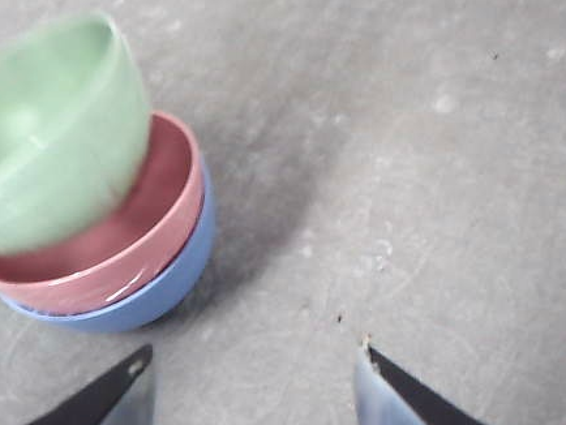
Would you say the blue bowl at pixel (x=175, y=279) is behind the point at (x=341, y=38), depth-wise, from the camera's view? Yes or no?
no
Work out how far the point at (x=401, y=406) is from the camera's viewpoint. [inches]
roughly 3.9 inches
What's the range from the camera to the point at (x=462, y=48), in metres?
roughly 0.481 metres
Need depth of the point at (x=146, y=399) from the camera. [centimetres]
roughly 11.4 centimetres
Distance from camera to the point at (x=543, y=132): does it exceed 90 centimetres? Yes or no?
no
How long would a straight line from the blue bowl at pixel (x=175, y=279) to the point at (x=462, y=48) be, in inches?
roughly 12.0 inches
